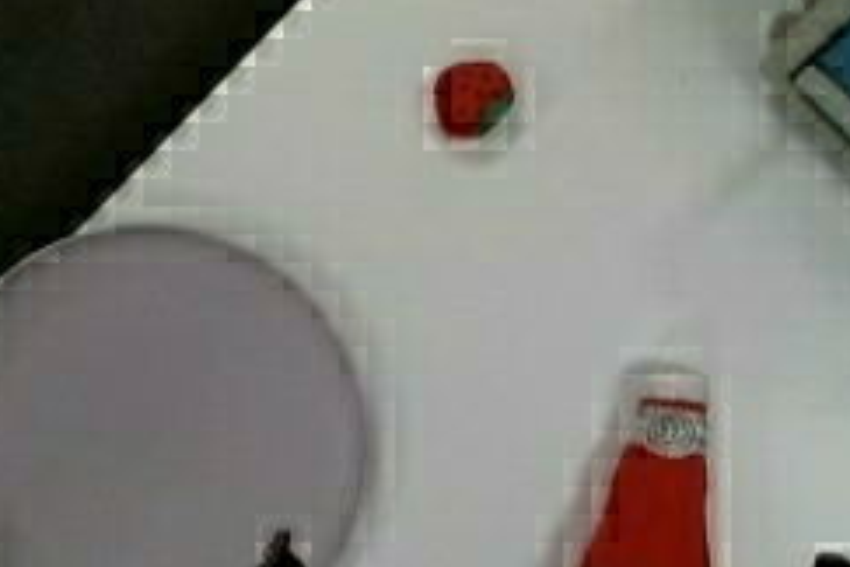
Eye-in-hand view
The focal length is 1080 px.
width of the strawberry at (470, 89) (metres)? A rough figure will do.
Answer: 0.04
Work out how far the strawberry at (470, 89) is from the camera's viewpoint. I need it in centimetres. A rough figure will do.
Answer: 53
